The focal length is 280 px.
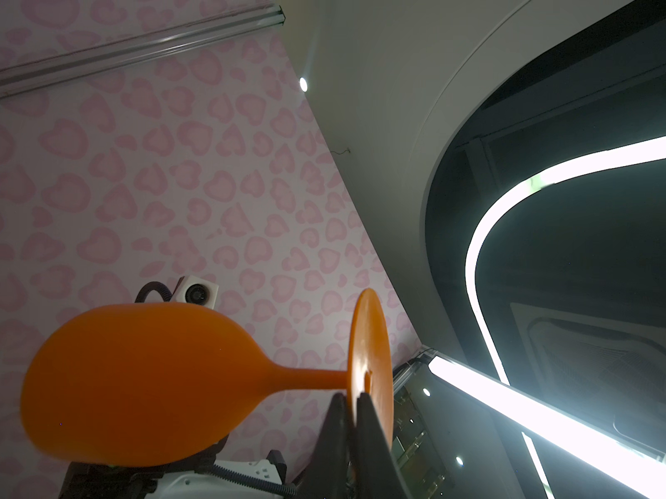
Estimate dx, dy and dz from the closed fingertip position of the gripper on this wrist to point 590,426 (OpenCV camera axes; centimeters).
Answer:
(47.0, 25.3, 39.3)

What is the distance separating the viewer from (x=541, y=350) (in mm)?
2023

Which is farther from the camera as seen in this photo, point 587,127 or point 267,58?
point 587,127

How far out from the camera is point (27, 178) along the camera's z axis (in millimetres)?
558

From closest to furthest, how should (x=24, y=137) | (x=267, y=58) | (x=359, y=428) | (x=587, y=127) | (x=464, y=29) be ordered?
(x=359, y=428), (x=24, y=137), (x=267, y=58), (x=464, y=29), (x=587, y=127)

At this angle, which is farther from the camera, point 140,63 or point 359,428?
point 140,63

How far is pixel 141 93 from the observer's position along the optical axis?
2.043 feet

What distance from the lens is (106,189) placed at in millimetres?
607

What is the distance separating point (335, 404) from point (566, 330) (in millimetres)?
2365

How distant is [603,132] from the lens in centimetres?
148.6

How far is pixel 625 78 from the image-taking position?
4.262ft

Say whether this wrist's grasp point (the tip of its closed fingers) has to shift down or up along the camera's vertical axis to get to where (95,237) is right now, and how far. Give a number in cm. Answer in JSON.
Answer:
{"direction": "up", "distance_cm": 7.4}

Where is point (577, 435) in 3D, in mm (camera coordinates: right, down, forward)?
(455, 322, 491)

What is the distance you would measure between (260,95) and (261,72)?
5.6cm

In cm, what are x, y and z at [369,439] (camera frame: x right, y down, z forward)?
(0.9, 4.5, 7.0)

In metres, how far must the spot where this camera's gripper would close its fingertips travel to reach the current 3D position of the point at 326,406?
0.820

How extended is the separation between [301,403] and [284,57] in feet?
2.880

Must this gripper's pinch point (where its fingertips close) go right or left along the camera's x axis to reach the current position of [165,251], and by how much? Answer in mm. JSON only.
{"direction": "left", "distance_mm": 381}

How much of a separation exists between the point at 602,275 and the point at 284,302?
194.0 cm

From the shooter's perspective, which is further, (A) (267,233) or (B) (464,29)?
(B) (464,29)

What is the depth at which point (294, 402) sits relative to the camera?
2.564 feet

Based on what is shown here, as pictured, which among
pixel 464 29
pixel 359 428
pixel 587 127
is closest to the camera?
pixel 359 428

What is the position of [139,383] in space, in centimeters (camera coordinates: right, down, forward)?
(-6.7, 4.4, 10.2)

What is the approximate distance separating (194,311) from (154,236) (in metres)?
0.627

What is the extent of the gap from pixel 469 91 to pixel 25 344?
1.900 m

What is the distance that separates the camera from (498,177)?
207.5cm

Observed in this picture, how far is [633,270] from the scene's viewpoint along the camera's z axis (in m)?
1.459
